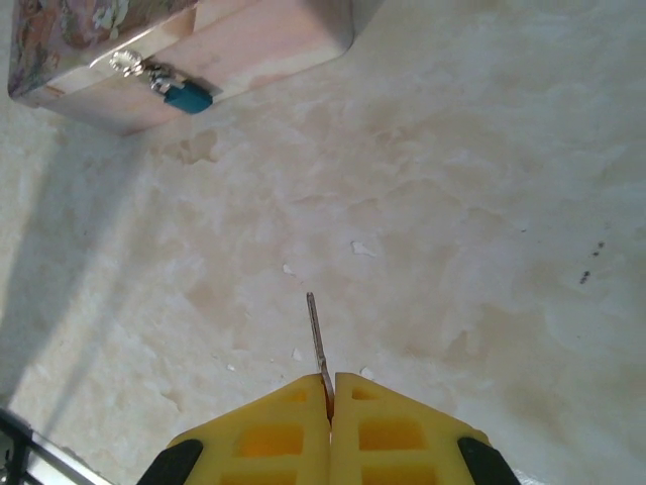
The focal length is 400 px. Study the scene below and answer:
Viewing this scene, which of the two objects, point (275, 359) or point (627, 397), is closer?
point (627, 397)

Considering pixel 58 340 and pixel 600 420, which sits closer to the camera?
pixel 600 420

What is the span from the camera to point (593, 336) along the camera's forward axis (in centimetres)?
17.7

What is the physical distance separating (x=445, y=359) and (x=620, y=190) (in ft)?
0.372

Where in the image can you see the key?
(316, 338)

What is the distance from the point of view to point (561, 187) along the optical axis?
7.44 inches

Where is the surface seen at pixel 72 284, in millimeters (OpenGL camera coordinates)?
(-238, -36, -373)

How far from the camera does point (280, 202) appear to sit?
267mm

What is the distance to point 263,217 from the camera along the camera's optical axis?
272 millimetres

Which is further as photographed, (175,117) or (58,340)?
(58,340)

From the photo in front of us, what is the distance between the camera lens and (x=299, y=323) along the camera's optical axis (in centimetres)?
25.0

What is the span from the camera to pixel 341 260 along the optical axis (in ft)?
0.790

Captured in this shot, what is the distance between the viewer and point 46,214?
0.407m

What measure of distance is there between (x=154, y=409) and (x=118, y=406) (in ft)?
0.145

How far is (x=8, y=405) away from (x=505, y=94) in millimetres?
521

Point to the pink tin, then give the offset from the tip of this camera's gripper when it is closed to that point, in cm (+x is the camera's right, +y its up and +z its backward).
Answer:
[252,51], offset (-4.6, 16.0, -15.8)

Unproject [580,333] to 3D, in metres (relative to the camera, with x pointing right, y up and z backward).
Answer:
(0.117, -0.040, -0.179)

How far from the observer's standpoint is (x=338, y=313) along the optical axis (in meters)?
0.238

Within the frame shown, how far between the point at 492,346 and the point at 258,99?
0.222m
